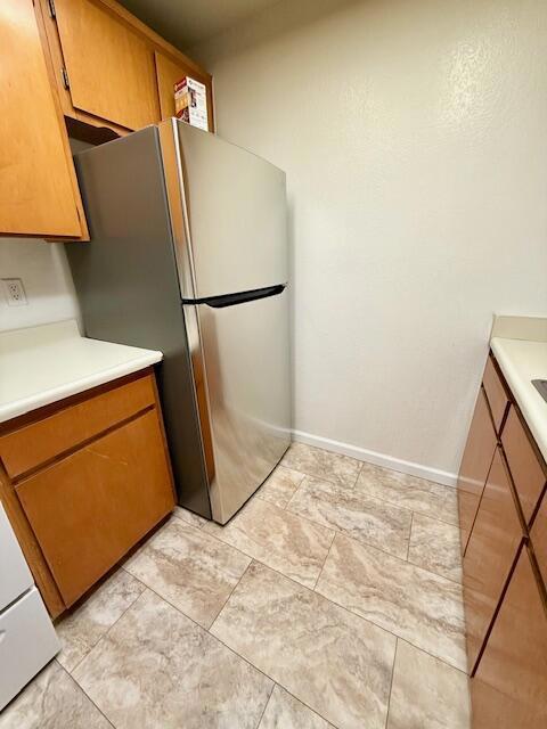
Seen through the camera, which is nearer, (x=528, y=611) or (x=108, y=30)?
(x=528, y=611)

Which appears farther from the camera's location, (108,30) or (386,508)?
(386,508)

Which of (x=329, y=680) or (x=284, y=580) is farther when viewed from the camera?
(x=284, y=580)

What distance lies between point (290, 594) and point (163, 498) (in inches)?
26.0

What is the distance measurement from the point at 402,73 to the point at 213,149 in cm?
88

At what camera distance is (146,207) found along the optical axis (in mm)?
1021

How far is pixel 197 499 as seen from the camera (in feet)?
4.69

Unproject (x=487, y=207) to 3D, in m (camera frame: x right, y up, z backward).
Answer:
(0.87, 0.63, -1.21)

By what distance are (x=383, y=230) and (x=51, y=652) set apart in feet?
6.62

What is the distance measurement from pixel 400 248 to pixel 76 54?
4.66 ft

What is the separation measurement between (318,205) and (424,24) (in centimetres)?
71

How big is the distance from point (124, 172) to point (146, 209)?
146 millimetres

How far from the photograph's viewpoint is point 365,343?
1.62 m

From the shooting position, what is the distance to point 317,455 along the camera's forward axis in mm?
1929

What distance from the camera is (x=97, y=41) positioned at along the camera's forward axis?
107 cm

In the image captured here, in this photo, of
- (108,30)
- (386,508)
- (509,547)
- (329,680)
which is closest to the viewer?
(509,547)

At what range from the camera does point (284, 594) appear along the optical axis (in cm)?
115

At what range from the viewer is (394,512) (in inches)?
58.7

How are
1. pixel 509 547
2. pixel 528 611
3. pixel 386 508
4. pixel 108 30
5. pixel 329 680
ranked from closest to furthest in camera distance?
pixel 528 611
pixel 509 547
pixel 329 680
pixel 108 30
pixel 386 508

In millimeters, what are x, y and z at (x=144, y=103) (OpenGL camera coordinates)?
(-543, 1098, -1259)

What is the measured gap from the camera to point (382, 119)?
1.29 meters

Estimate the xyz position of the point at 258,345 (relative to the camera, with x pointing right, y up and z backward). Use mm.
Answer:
(-72, 87, -1395)

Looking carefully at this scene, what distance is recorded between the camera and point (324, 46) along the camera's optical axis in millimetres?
1311
